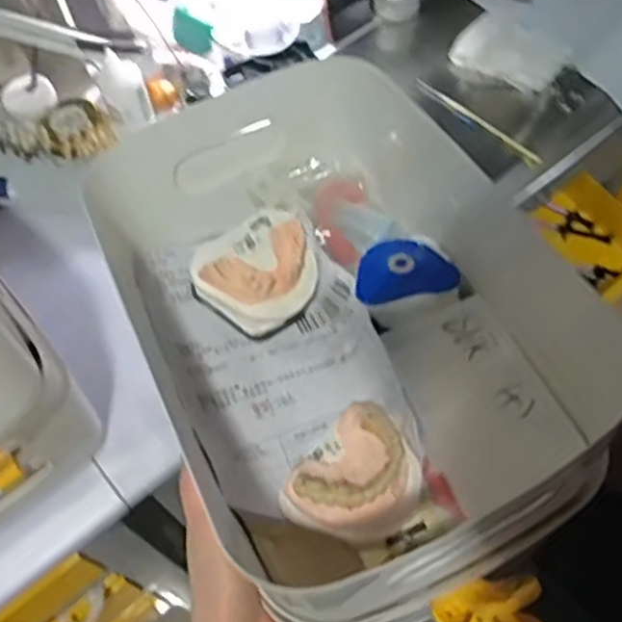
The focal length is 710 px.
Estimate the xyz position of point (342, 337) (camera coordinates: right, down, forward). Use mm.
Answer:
(20, 17, 463)

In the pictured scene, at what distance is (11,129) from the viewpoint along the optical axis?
75.0cm

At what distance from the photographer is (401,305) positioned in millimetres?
433

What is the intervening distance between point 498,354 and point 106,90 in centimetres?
53.4

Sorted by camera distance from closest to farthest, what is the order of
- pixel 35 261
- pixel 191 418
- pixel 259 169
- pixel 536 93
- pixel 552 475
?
pixel 552 475 → pixel 191 418 → pixel 259 169 → pixel 35 261 → pixel 536 93

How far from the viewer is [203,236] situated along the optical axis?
50.4cm

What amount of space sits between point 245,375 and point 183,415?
0.05 m

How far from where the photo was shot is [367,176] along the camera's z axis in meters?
0.52

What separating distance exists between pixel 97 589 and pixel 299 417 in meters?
0.51

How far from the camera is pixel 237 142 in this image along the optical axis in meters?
0.48

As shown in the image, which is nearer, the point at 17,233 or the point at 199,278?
the point at 199,278

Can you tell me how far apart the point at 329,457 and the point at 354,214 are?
0.18 m

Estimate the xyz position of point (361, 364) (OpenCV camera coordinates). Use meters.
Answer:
(0.032, 0.034, 0.450)

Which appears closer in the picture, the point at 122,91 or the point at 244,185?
the point at 244,185

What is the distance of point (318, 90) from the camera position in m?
0.48

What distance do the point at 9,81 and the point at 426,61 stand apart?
50.9 centimetres

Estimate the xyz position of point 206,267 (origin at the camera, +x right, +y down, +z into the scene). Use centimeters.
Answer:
(-6.5, -2.7, 44.4)

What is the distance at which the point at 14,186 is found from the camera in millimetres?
773

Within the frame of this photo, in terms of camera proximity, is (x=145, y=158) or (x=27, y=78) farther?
(x=27, y=78)

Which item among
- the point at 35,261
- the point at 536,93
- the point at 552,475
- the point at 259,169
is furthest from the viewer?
the point at 536,93

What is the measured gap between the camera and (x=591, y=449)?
0.36 m

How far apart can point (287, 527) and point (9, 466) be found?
24.2cm

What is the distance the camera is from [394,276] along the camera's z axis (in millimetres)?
450
